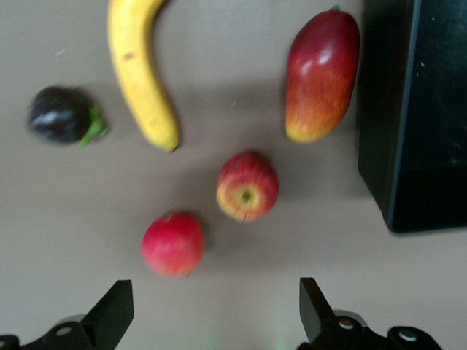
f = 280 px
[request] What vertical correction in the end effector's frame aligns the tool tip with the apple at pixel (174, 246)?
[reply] 3.4 centimeters down
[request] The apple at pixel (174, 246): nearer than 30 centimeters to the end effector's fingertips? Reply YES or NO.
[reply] YES
